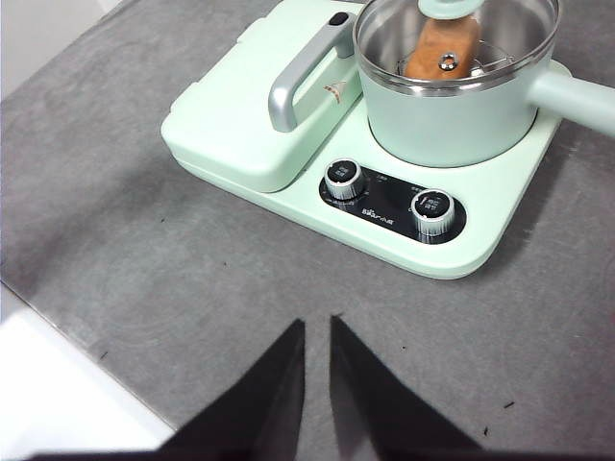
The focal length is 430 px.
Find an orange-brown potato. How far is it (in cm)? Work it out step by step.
Location: (441, 46)
Opposite edges: (416, 48), (478, 48)
Size in the image = 478 - 416 = 62 px
True size ~ 5.0 cm
Distance = focal length * true size / size in the image = 430 * 5.0 / 62 = 34.7 cm
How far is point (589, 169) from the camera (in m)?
0.409
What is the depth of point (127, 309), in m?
0.446
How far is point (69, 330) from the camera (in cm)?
44.8
